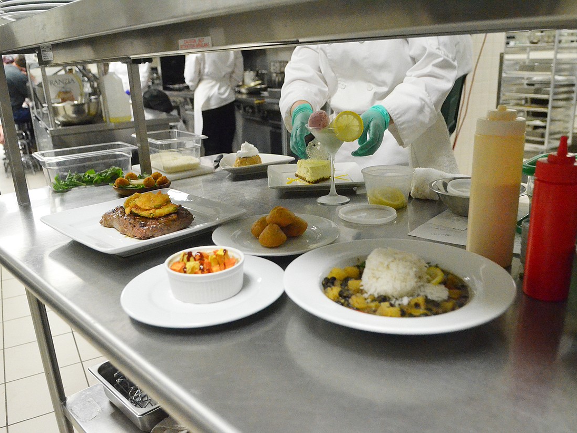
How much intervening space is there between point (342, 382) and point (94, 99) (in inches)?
130

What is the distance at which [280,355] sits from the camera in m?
0.73

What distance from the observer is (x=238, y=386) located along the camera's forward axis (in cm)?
66

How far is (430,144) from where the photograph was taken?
209cm

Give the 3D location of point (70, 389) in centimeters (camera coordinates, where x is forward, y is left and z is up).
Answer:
(233, 104, -82)

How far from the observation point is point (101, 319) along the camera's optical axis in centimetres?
86

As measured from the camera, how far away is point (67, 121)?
130 inches

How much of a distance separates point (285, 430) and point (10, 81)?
5.73m

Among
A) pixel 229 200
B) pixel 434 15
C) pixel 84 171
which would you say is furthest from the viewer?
pixel 84 171

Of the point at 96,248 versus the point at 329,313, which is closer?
the point at 329,313

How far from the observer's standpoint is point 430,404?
60cm

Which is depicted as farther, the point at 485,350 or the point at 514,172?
the point at 514,172

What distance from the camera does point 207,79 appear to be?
5121 mm

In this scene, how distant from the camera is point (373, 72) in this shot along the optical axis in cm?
222

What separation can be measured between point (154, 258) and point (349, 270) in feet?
1.62

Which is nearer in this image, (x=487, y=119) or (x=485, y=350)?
(x=485, y=350)

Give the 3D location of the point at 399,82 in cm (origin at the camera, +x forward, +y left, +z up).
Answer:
(221, -51, 61)

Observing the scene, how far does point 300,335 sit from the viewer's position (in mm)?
779

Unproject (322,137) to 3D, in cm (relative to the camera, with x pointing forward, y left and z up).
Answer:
(147, -10, 24)

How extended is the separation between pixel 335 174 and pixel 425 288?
1.01 meters

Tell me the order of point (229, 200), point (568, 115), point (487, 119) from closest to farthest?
point (487, 119) < point (229, 200) < point (568, 115)

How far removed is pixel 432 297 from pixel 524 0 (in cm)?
44

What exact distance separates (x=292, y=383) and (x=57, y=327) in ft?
8.56
